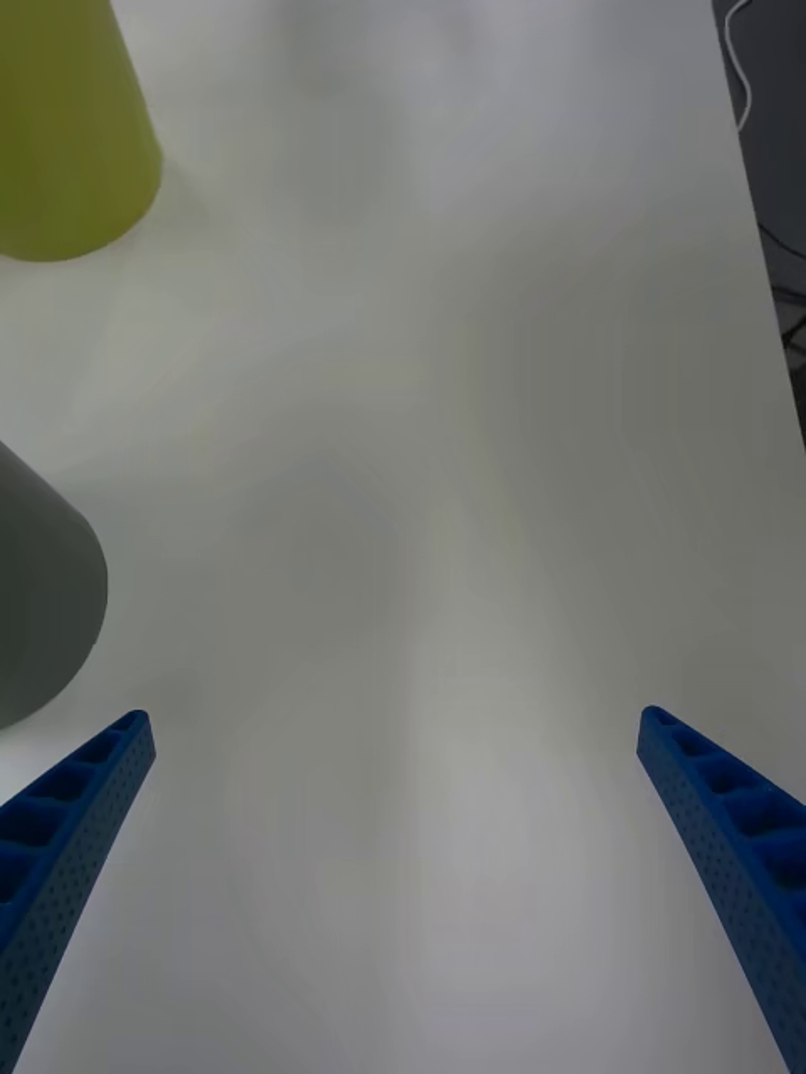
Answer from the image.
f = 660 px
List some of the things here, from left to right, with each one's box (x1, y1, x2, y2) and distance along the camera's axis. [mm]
- yellow-green cup: [0, 0, 161, 260]; 424 mm
- gray cup: [0, 445, 107, 727]; 341 mm

